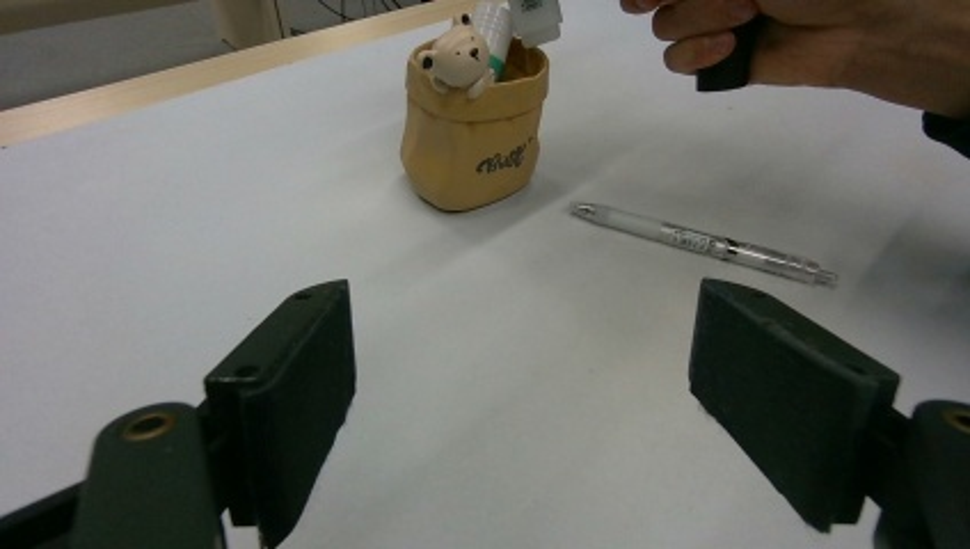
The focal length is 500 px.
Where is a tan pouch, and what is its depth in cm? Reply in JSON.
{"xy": [470, 142], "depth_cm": 26.2}
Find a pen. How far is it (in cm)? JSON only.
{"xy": [753, 257], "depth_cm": 27.5}
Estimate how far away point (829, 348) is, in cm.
7.2
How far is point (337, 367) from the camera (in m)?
0.088
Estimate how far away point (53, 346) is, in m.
0.217
